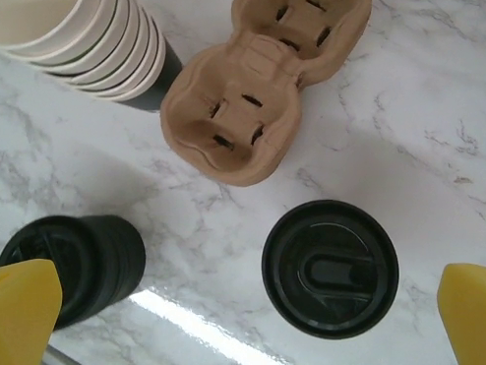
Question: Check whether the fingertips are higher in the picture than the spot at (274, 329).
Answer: Yes.

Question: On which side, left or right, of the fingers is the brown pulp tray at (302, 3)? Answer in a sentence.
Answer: Pretty sure it's right.

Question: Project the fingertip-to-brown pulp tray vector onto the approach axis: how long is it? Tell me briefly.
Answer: Approximately 31.4 centimeters.

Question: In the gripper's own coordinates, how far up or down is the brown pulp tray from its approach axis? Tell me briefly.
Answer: 3.0 centimeters up in the wrist view.

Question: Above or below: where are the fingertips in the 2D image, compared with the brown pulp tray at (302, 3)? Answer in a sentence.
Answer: The fingertips appear below the brown pulp tray at (302, 3) in the 2D image.

